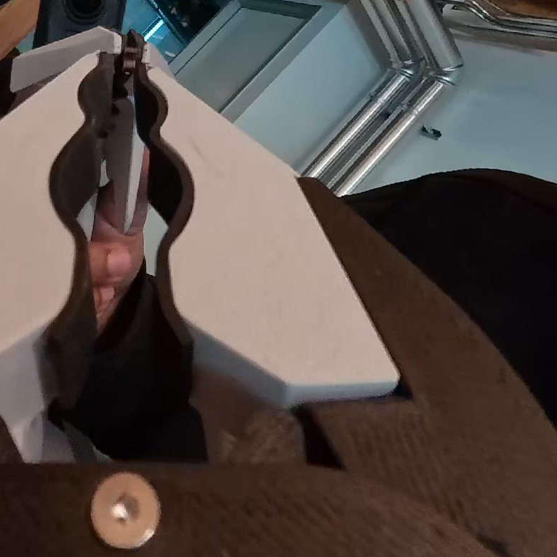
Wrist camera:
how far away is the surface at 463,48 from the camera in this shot about 334.0 cm
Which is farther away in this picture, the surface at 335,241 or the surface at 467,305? the surface at 467,305
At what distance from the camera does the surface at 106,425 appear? about 35.3 cm
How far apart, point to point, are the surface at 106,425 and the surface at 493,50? about 343.1 cm
